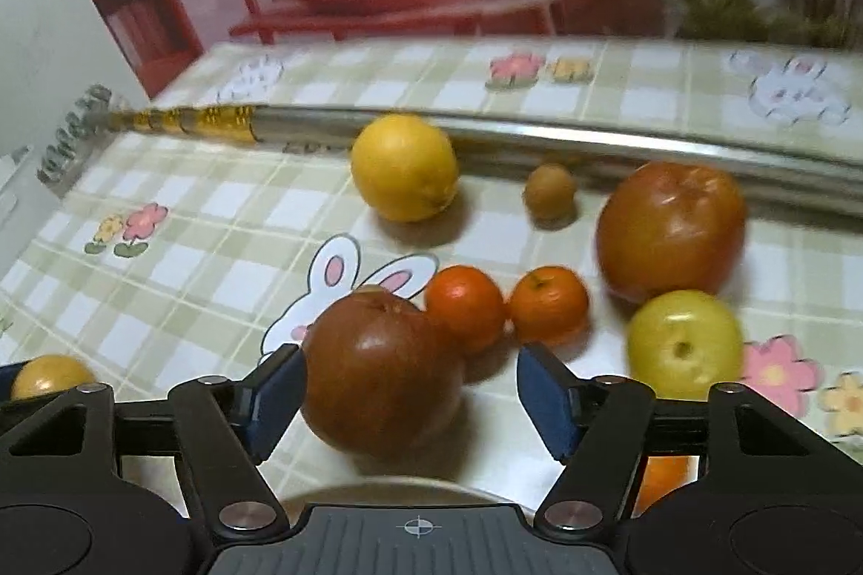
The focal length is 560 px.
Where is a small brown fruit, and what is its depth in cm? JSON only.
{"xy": [550, 192], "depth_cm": 26.8}
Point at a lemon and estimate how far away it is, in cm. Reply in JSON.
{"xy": [402, 162], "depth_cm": 27.6}
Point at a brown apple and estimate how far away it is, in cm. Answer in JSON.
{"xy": [382, 366], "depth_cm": 18.2}
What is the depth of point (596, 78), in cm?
35.8
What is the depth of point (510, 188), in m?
0.30
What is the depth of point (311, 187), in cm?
35.4
